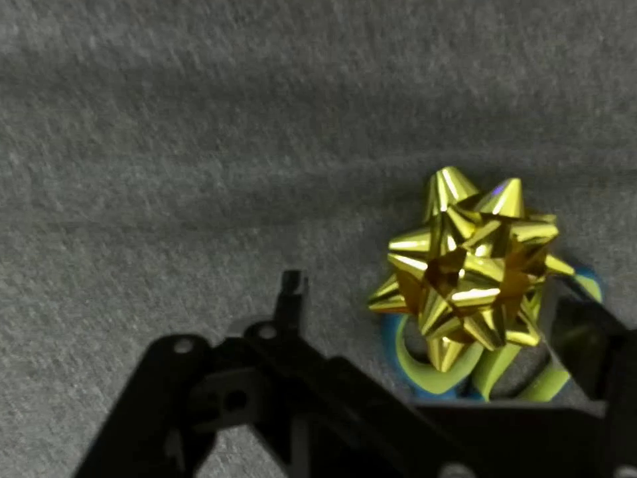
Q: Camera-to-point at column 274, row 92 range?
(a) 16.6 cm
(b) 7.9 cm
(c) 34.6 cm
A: a
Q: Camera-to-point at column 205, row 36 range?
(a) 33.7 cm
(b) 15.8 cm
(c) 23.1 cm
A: b
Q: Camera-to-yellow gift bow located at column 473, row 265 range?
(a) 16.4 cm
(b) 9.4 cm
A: a
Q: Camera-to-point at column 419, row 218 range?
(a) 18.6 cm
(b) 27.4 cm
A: a
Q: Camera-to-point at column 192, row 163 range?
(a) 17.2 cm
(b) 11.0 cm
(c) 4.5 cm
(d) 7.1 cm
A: a
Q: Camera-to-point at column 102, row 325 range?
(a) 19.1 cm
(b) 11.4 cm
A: a
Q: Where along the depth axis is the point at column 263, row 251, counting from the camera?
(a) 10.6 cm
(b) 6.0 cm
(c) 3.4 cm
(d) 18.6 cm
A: d
